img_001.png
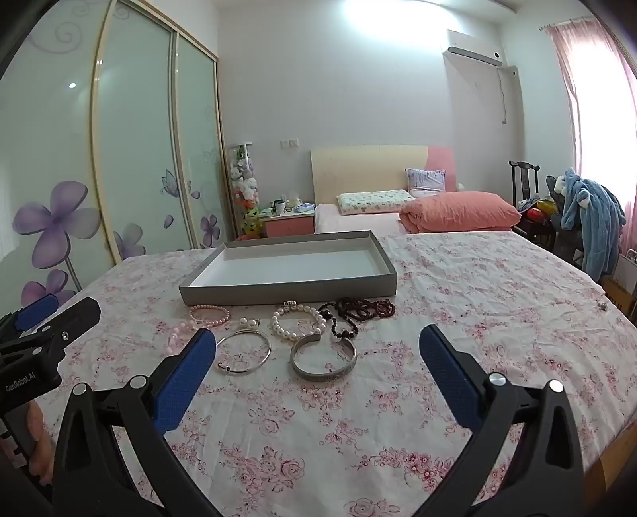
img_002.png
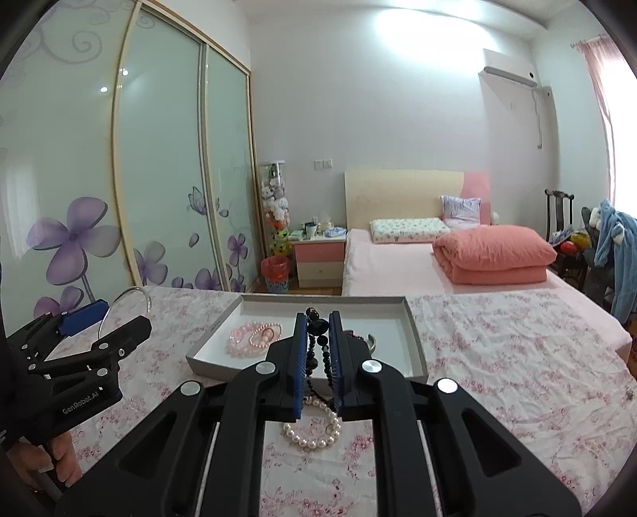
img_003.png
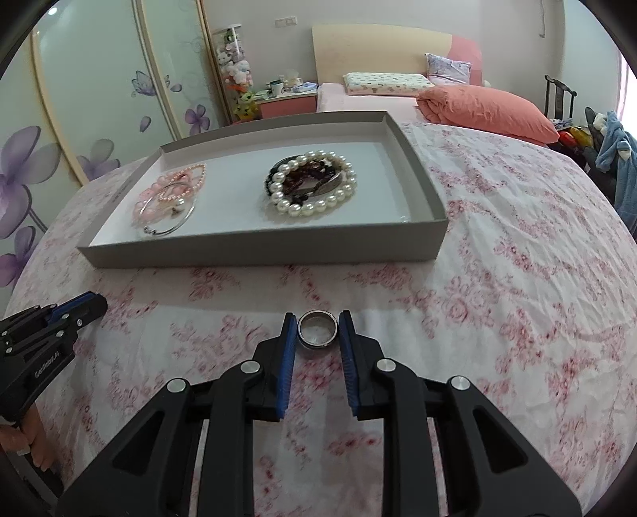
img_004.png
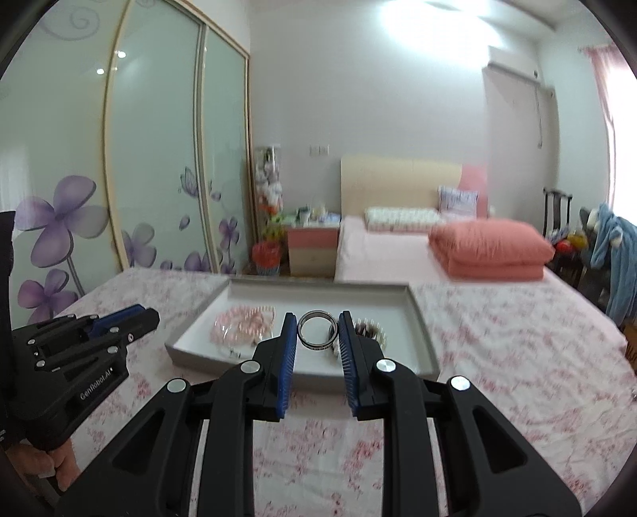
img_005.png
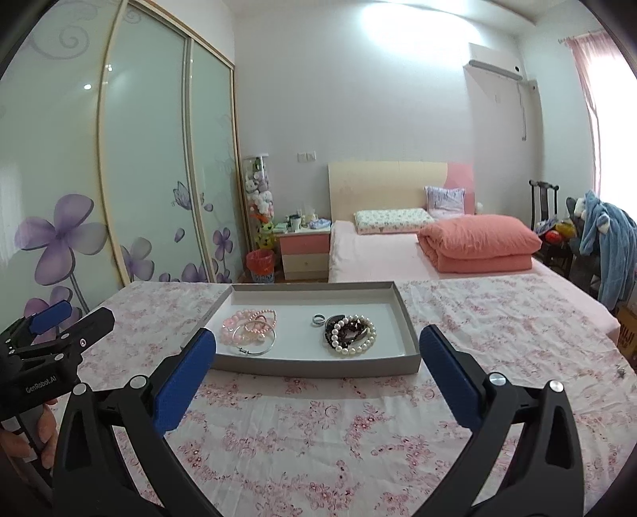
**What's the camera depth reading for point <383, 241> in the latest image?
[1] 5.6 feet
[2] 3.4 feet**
1

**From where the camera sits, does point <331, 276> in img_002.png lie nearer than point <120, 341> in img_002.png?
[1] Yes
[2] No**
2

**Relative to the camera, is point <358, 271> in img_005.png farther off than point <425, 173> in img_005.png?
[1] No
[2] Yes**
1

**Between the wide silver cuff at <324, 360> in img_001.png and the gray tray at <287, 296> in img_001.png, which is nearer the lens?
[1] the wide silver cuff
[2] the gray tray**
1

